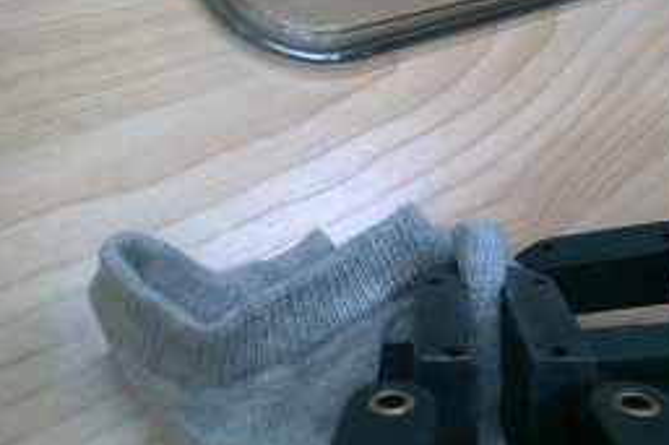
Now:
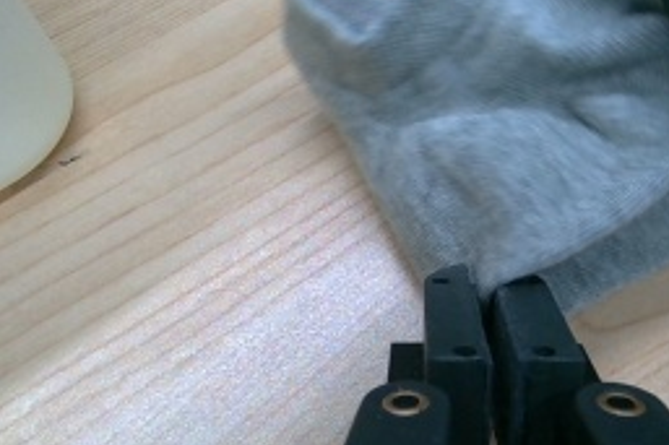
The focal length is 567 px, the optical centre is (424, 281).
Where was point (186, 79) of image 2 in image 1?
[107, 194]
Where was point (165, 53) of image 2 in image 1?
[82, 156]
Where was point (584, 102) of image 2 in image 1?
hidden
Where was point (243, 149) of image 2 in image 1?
hidden
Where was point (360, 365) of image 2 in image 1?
out of view
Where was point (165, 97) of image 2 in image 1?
[80, 213]
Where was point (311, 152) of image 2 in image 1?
hidden
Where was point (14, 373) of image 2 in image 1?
out of view
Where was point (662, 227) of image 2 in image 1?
hidden
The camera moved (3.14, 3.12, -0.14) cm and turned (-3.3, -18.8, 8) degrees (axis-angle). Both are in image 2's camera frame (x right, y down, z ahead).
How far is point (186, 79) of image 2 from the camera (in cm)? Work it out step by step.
In image 1: (107, 194)
Lens distortion: small
Without the rotation = (107, 194) rotated by (3.3, 18.8, -8) degrees = (308, 200)
Parallax in x = 308 - 186 = 122 px
Pixels from centre = 308 - 424 = -116 px
Depth = (focal length × move right - pixels from centre × move ahead) / parallax = (567 × 3.14 - (-116) × (-0.14)) / 122 = (1780.38 - 16.24) / 122 = 1764.14 / 122 = 14.5 cm
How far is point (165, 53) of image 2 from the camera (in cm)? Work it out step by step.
In image 1: (82, 156)
Lens distortion: small
Without the rotation = (82, 156) rotated by (3.3, 18.8, -8) degrees = (284, 171)
Parallax in x = 284 - 165 = 119 px
Pixels from centre = 284 - 424 = -140 px
Depth = (focal length × move right - pixels from centre × move ahead) / parallax = (567 × 3.14 - (-140) × (-0.14)) / 119 = (1780.38 - 19.6) / 119 = 1760.78 / 119 = 14.8 cm
